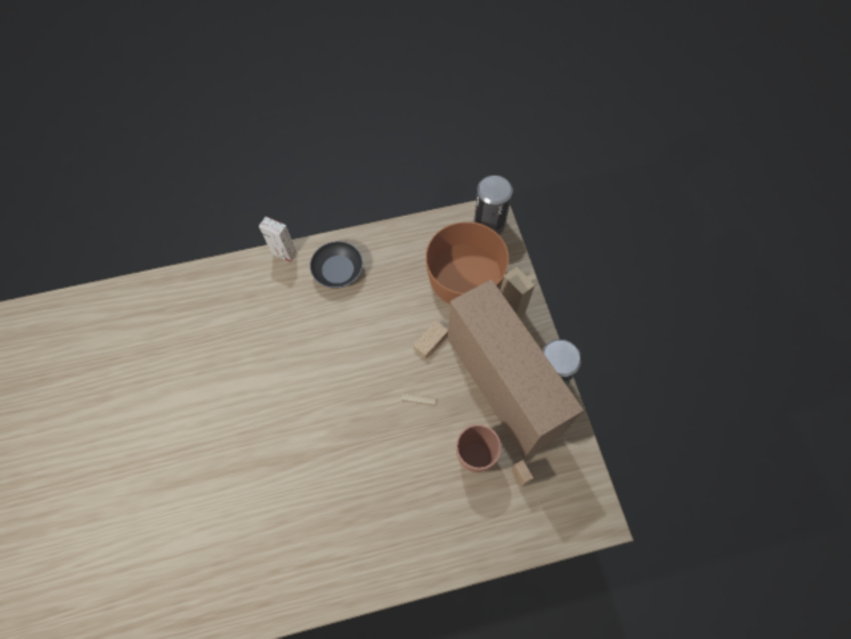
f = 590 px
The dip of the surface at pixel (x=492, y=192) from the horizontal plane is 1°.
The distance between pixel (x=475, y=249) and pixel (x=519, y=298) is 192 millimetres.
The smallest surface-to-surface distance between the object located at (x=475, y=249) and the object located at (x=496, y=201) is 19 millimetres.
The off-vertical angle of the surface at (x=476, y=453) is 89°.
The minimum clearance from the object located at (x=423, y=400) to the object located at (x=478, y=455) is 86 millimetres.
